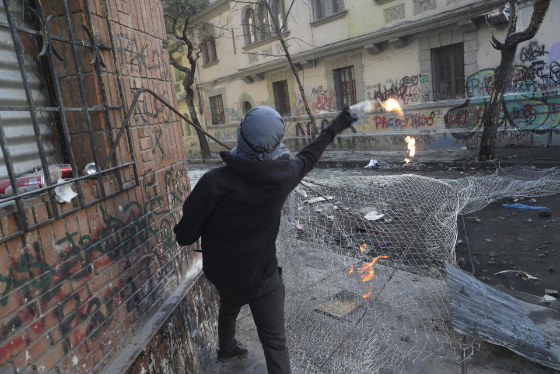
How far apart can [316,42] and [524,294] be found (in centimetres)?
1248

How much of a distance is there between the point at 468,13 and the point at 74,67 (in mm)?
10773

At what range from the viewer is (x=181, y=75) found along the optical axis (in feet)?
69.1

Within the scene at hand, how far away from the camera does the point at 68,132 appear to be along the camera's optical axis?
166 cm

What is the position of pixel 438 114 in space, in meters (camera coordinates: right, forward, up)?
(4.89, 11.06, 2.23)

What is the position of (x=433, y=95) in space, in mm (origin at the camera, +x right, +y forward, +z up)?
(4757, 11125, 2836)

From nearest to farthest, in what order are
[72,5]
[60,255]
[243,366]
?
1. [60,255]
2. [72,5]
3. [243,366]

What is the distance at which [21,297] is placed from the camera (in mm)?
1265

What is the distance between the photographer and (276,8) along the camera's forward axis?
1364 cm

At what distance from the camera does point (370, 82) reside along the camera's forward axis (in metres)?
12.6

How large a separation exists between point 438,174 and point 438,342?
650cm

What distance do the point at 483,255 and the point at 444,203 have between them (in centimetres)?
70

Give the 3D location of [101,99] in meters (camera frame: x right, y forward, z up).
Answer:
(-0.92, 1.85, 0.45)

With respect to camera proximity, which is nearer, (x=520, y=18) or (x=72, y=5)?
(x=72, y=5)

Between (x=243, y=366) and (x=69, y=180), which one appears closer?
(x=69, y=180)

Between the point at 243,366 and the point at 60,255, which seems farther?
the point at 243,366

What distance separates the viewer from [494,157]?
847 cm

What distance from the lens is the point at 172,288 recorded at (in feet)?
7.72

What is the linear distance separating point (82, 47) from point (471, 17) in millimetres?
10578

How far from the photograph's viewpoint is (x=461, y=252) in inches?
163

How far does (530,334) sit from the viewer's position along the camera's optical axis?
7.40 ft

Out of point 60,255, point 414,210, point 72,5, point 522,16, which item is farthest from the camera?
point 522,16

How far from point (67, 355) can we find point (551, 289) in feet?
12.2
